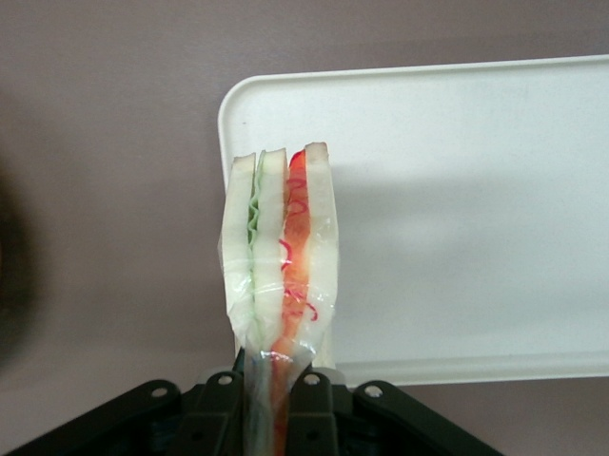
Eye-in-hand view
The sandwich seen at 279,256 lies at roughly 0.151 m from the camera.
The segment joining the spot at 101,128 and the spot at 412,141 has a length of 0.245 m.
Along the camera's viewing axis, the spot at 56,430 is 0.092 m out.
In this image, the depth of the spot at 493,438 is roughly 0.361 m.
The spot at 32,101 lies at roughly 0.284 m from the camera.
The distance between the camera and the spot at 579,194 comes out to 0.297 m.
